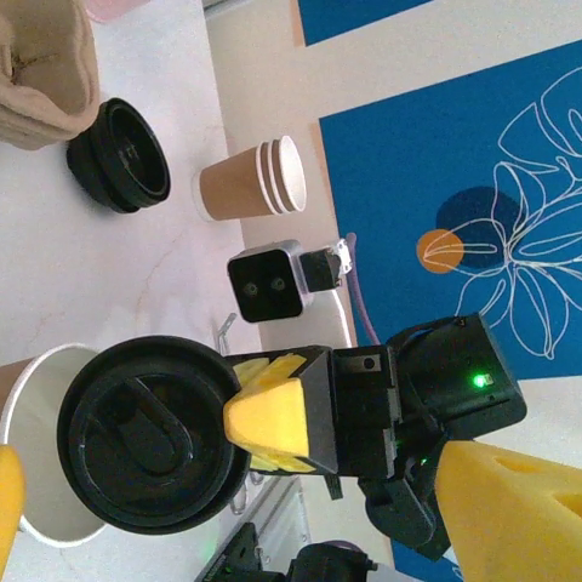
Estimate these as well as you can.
Which way should the wrist camera pan, left or right, to push the cup out of the image soonest?
right
If you cropped inward from the left edge of this photo, which would be cut off first, the black lid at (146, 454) or the cup?
the cup
Would cropping away the left half of this picture keep the black lid in view?
no
